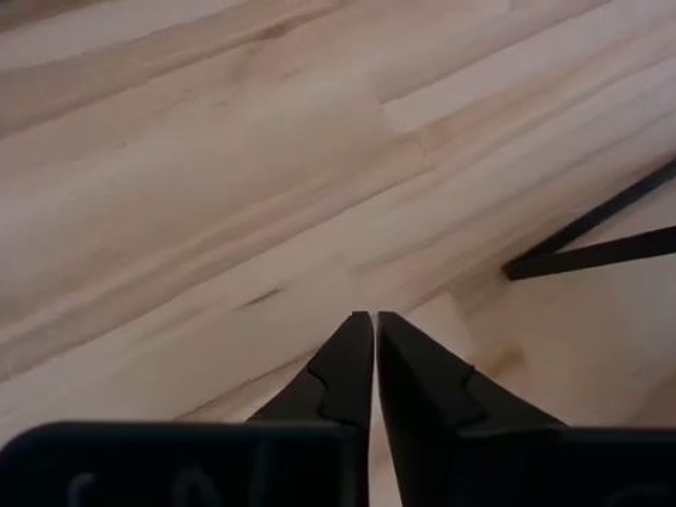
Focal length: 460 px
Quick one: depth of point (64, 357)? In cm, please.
22.2
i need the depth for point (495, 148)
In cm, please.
29.7
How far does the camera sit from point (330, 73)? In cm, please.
27.6
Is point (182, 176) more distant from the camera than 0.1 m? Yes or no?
yes
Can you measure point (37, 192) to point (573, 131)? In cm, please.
33.0
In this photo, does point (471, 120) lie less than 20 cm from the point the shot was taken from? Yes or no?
no
